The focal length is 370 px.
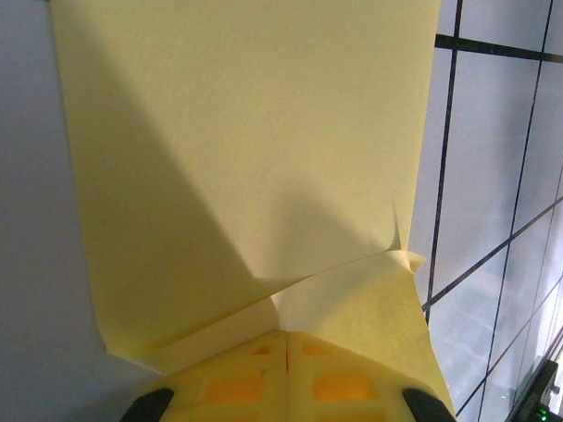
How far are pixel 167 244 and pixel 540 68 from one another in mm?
213

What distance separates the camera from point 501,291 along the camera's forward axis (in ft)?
0.750

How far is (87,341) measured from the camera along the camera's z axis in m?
0.060

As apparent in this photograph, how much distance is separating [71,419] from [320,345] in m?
0.049

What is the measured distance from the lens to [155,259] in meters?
0.065

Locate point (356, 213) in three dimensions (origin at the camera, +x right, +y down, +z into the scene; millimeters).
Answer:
(21, 1, 103)

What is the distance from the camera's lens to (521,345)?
0.311 m

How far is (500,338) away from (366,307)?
194 mm

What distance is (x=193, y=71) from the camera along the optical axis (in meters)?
0.063

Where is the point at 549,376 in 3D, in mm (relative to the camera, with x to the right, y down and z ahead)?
(311, 192, 422)

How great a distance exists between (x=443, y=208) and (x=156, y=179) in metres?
0.118

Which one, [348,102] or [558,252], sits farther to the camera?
[558,252]

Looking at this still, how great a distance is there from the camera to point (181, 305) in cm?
7.1

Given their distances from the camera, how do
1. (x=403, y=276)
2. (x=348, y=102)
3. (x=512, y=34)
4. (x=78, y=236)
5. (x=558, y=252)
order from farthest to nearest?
(x=558, y=252) → (x=512, y=34) → (x=403, y=276) → (x=348, y=102) → (x=78, y=236)

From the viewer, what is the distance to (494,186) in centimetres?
18.0

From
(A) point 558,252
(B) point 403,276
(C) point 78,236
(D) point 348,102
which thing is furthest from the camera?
(A) point 558,252

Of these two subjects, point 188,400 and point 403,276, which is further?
point 403,276

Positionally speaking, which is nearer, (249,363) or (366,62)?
(249,363)

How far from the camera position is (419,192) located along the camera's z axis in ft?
0.420

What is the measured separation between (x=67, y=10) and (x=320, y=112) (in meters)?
0.053

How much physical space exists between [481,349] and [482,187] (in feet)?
0.384

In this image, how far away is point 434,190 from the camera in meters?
0.136

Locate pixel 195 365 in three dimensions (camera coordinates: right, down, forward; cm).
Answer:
(-1.7, 3.1, 7.3)
